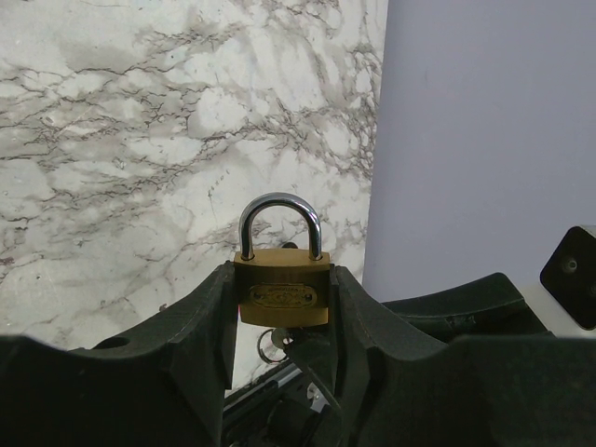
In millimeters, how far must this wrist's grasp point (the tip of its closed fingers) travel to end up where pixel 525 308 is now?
127

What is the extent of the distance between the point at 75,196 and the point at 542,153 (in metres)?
0.629

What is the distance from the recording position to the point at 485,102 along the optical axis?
0.605m

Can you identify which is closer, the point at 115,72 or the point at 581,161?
the point at 115,72

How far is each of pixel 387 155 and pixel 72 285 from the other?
0.577 m

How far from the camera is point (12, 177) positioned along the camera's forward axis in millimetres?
238

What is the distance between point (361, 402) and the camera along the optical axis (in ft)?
0.213

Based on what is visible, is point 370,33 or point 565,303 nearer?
point 565,303

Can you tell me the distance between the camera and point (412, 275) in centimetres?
70.1

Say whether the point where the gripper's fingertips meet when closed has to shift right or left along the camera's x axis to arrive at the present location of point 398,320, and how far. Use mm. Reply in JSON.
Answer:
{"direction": "right", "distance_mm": 30}

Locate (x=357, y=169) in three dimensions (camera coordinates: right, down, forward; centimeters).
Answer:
(9.8, -10.2, 64.3)

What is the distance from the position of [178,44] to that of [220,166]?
0.119 m

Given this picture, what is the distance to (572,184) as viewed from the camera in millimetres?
549

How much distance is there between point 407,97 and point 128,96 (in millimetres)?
525

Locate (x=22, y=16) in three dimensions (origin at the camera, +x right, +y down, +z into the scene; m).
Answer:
(-0.177, -0.135, 0.231)

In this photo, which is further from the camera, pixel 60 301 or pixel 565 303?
pixel 60 301

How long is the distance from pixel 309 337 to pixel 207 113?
0.276 m

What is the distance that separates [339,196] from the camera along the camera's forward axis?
0.606 meters

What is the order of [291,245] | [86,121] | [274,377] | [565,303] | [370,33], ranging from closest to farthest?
1. [565,303]
2. [86,121]
3. [291,245]
4. [274,377]
5. [370,33]

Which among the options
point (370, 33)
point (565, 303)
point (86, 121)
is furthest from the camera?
point (370, 33)

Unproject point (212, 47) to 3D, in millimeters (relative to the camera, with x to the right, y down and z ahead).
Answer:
(-86, -176, 354)

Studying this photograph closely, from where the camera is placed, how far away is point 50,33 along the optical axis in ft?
0.800

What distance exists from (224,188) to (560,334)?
0.315 m

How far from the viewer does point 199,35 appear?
1.113 ft

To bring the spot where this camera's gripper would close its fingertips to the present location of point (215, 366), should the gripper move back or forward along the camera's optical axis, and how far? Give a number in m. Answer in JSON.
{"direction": "back", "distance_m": 0.052}

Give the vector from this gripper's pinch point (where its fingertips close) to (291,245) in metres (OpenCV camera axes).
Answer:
(-0.007, 0.004, 0.340)

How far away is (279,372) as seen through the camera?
0.534 metres
